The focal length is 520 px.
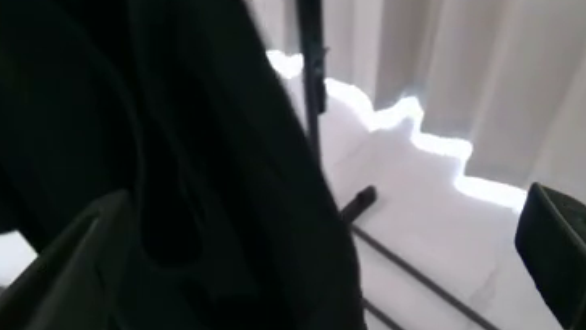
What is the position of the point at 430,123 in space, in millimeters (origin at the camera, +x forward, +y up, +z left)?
(1361, 106, -354)

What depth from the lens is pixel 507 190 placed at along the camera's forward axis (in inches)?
49.67

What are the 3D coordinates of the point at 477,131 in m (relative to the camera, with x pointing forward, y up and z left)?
(1.232, 0.078, -0.430)

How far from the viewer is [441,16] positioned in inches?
46.02

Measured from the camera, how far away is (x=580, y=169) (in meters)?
1.089

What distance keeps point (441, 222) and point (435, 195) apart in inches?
3.17

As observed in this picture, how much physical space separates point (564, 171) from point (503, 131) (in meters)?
0.156

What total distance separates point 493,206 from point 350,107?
1.625 feet

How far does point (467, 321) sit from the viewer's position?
1130 millimetres

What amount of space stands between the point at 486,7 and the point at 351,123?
0.516 meters

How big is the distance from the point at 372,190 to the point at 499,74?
1.356 feet

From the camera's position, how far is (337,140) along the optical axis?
1.476 m

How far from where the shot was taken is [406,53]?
1371mm

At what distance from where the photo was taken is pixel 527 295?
114.4 centimetres

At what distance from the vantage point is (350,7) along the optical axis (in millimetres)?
1338

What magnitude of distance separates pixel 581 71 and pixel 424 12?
0.407 m

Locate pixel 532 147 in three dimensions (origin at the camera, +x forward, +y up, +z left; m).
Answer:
(1.153, 0.038, -0.525)

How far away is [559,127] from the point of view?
1.077m
